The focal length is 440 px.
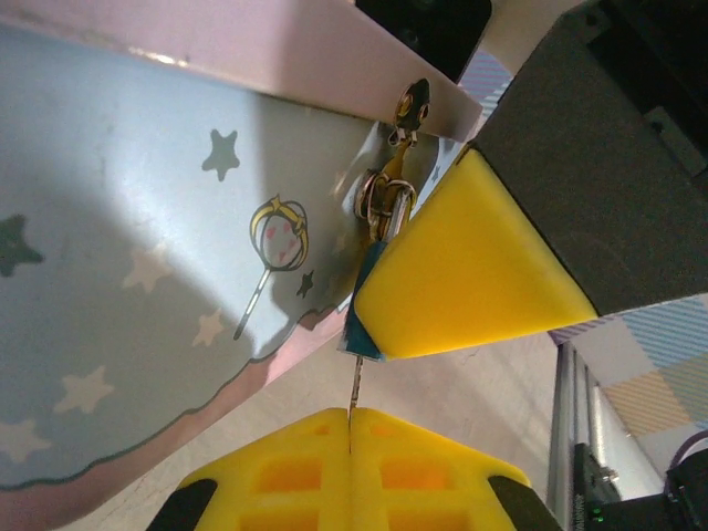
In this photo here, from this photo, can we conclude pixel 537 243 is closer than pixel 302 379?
Yes

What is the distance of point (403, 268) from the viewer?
0.083m

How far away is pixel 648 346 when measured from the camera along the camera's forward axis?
585 mm

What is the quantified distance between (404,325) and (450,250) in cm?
1.8

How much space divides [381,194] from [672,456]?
28.99 inches

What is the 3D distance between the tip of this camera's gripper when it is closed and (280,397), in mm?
115

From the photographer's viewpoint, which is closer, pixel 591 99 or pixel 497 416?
pixel 591 99

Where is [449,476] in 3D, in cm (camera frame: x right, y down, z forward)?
(1.6, 3.2, 6.6)

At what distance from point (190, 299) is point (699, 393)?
72.8 centimetres

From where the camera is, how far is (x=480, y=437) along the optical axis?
31.1 centimetres

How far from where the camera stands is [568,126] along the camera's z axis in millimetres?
76

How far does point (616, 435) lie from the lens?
56.3 centimetres

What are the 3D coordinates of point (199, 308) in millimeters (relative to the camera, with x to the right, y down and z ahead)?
(-21, 6, 63)

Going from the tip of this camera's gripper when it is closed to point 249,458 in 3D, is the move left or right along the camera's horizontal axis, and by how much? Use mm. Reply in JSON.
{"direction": "left", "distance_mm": 17}

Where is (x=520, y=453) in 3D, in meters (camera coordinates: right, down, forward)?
(0.137, 0.148, 0.343)

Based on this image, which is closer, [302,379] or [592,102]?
[592,102]

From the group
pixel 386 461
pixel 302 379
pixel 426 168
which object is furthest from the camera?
pixel 302 379

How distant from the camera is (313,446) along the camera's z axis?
73 mm

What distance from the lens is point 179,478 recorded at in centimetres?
15.0

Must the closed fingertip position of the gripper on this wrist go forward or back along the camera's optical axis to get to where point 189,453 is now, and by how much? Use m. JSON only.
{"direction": "forward", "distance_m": 0.064}

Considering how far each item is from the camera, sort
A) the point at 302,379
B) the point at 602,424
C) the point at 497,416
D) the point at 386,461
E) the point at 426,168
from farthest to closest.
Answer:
the point at 602,424 > the point at 497,416 > the point at 302,379 > the point at 426,168 > the point at 386,461

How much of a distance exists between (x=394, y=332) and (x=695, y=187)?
5.8 cm

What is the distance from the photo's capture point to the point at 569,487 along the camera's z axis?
37.4 cm

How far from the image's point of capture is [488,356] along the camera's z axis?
391mm

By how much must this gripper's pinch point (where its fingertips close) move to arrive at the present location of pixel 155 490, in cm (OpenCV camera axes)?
(-6.5, 3.9, 5.0)

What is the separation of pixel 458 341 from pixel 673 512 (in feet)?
1.183

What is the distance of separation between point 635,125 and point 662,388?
0.671 metres
